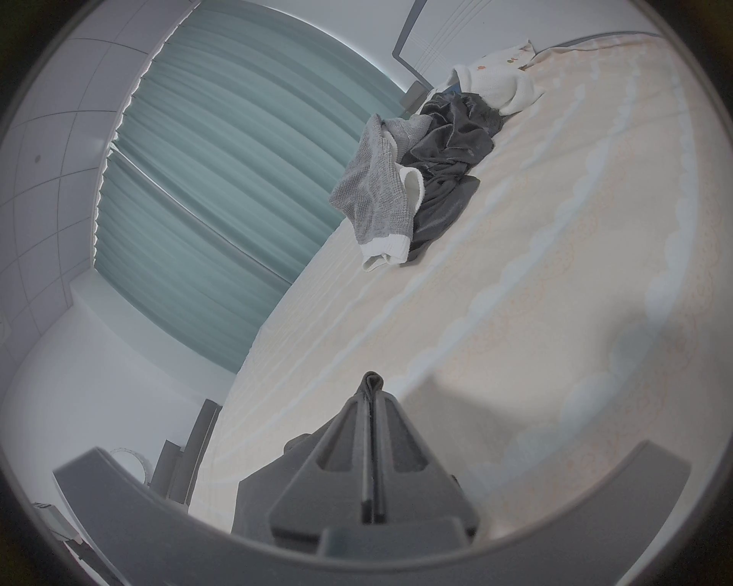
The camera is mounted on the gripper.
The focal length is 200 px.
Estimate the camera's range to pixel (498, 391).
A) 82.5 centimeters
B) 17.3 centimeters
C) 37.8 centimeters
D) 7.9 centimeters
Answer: D
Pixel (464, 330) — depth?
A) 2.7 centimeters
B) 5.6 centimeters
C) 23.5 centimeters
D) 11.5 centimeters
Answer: D
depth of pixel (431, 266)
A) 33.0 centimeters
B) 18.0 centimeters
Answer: B
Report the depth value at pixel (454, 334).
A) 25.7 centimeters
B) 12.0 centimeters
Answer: B
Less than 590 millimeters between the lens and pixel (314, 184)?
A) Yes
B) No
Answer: B
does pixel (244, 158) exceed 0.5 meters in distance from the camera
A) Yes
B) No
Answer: A
